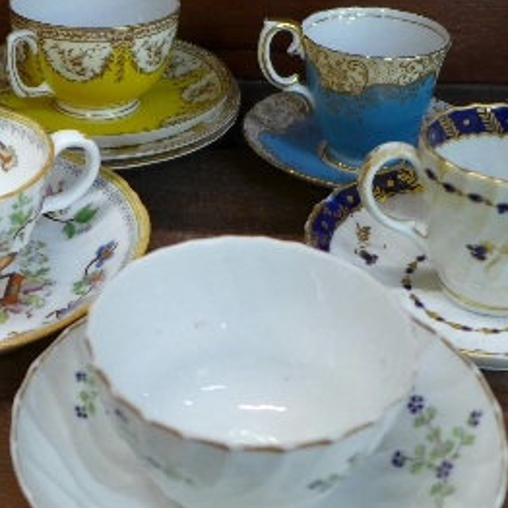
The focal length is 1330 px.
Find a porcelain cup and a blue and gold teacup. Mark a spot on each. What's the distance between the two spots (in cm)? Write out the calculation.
Porcelain cup: pixel (249, 373), depth ≈ 43.1 cm
Blue and gold teacup: pixel (361, 76), depth ≈ 51.7 cm
Gap in the image plane ≈ 11.9 cm
Depth gap = 51.7 - 43.1 = 8.6 cm
Total distance = √(gap in the image plane² + depth gap²) = √(11.9² + 8.6²) = 14.7 cm
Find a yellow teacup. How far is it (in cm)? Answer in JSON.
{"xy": [90, 43], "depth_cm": 53.2}
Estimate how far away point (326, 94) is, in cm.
53.1
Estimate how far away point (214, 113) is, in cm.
56.6
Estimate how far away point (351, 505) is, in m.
0.389
